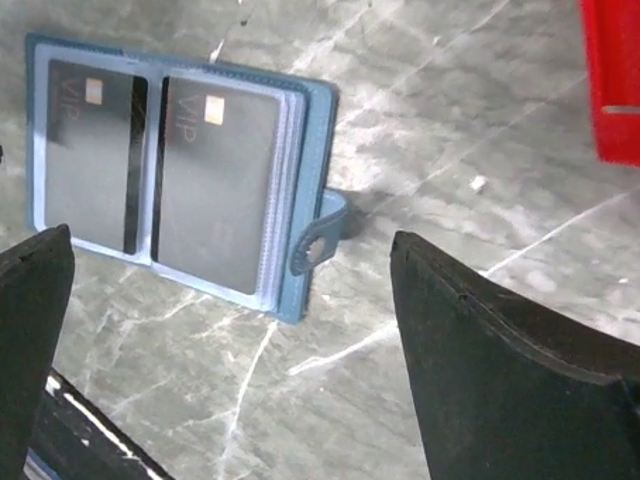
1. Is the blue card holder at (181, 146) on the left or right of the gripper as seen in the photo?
Left
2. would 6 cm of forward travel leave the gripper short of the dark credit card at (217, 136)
Yes
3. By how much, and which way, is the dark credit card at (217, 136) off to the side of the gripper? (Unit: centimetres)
Left: 0.9 cm
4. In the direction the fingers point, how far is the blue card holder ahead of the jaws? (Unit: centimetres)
About 9.2 cm
